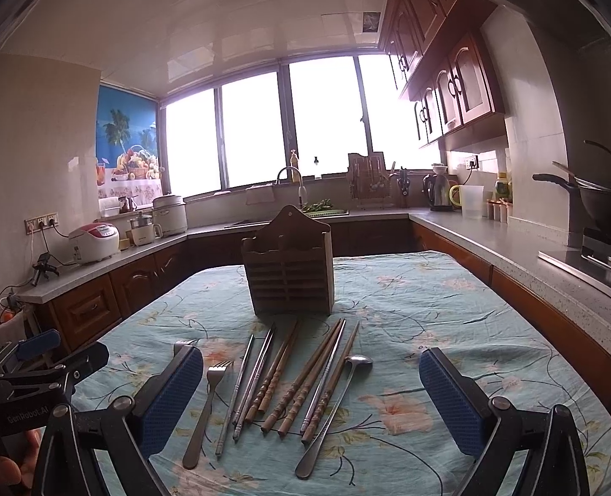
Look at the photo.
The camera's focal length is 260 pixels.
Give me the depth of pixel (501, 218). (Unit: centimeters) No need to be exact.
90 cm

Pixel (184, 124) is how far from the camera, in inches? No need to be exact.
88 in

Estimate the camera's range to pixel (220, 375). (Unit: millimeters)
273 mm

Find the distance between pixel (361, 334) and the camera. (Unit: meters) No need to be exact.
0.35 m

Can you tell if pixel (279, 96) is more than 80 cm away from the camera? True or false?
true

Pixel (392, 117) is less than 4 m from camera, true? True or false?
true

